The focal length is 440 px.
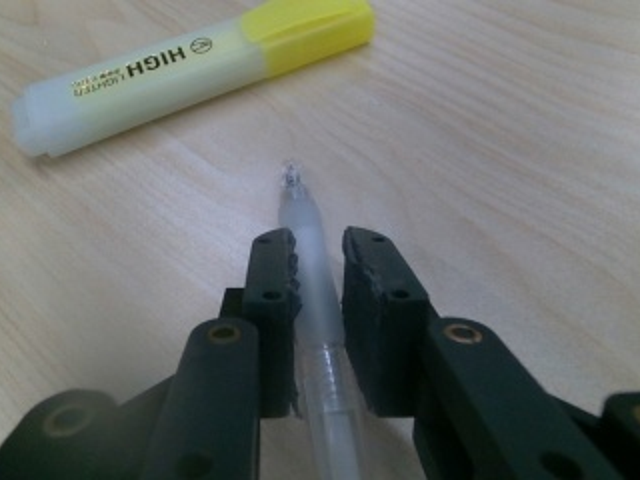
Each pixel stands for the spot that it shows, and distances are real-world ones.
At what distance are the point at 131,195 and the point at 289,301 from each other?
0.264 feet

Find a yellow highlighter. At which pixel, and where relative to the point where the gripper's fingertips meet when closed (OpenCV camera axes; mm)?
[193, 65], offset (-39, -62, 21)

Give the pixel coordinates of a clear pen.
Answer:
(309,235)

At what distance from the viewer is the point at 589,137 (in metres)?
0.137

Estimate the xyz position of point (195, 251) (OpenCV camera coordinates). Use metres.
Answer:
(-0.036, 0.003, 0.122)

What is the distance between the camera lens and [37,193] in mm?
131

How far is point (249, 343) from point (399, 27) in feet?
0.450

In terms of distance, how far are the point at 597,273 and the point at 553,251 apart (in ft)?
0.037

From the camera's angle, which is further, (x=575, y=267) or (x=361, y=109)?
(x=361, y=109)

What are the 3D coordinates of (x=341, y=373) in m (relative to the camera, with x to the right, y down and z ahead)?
(0.004, 0.026, 0.086)

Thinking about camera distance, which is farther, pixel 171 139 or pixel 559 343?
pixel 171 139

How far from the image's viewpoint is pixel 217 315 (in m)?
0.115

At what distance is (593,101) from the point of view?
143 mm

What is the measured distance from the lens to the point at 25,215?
0.128 metres

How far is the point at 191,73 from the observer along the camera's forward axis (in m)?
0.134

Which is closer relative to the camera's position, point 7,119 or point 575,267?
point 575,267

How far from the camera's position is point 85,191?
0.430 ft

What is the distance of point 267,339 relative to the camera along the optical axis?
0.240 ft

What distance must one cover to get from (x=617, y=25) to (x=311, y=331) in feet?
0.505
